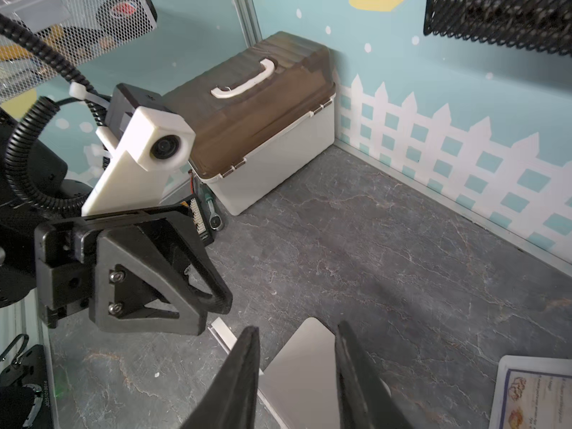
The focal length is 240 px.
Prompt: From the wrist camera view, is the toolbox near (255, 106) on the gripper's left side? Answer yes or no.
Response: yes

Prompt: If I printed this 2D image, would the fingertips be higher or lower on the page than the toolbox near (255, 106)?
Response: lower

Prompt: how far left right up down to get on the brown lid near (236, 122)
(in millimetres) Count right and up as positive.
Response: (-104, 25)

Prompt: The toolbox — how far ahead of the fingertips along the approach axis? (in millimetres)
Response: 393

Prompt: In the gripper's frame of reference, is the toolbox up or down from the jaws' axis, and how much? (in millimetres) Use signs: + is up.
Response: 48

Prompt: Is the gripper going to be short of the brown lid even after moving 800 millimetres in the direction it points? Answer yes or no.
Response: no

